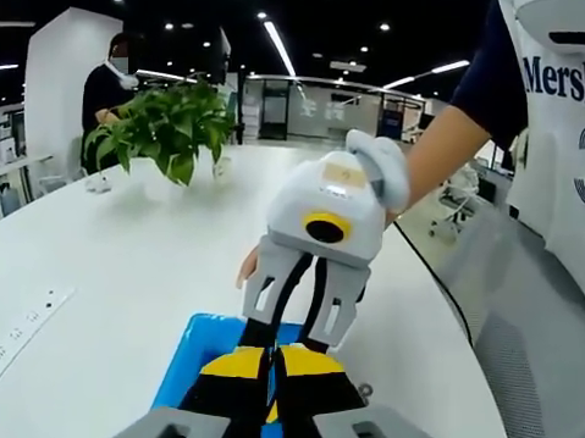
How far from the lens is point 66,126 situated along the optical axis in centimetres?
177.7

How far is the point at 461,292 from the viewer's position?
1.156 ft

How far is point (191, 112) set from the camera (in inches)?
20.02

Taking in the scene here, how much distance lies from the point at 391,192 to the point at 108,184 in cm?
87.9

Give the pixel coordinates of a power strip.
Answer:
[10, 341]

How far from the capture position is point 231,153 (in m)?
1.45

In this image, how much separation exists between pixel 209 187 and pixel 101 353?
63.3cm

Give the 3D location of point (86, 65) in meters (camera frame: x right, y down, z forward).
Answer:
(-2.253, -1.823, 1.792)

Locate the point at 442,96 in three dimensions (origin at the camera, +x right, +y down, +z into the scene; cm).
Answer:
(360.1, -288.9, 480.7)

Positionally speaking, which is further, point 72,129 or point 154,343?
point 72,129

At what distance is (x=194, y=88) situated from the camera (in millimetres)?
574

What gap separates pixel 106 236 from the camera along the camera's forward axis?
427mm

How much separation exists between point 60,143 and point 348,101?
544.2cm

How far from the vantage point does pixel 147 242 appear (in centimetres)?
42.8

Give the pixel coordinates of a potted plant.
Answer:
[167, 126]

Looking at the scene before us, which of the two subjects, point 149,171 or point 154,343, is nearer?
point 154,343

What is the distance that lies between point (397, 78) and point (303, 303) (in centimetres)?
609.3

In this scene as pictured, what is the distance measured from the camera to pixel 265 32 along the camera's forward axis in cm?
352.3

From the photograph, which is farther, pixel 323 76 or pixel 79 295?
pixel 323 76
